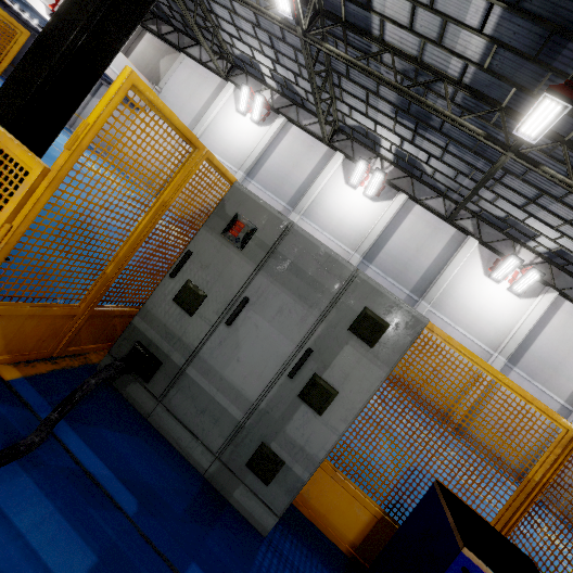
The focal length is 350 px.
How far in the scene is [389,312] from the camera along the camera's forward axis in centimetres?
278

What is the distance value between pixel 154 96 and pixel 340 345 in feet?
7.33

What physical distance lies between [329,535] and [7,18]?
23.7 ft

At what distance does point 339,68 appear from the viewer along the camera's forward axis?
44.3ft

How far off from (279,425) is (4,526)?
5.66 feet

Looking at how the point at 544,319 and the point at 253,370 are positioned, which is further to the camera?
the point at 544,319

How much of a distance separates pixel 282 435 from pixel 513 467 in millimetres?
17605

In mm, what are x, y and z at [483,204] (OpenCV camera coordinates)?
(9024, -3775, 15401)

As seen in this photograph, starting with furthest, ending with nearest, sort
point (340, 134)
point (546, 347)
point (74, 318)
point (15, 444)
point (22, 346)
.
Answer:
1. point (340, 134)
2. point (546, 347)
3. point (74, 318)
4. point (22, 346)
5. point (15, 444)

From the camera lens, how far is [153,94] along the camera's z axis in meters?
2.21

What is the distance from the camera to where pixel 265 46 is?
625 inches

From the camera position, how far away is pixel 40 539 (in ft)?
6.21

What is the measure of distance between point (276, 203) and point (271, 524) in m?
17.3

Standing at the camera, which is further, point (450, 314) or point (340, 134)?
point (340, 134)

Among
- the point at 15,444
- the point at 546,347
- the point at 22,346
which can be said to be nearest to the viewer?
the point at 15,444

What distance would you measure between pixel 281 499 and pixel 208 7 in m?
20.4

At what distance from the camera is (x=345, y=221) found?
17978mm

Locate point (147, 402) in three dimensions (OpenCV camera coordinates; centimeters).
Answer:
(-125, 103, 322)

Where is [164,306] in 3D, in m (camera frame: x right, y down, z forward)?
(-1.11, 0.17, 3.23)

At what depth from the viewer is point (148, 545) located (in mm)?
2232

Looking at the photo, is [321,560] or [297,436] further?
[321,560]

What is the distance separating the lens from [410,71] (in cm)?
1091

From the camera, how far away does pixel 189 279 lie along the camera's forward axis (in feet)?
10.5
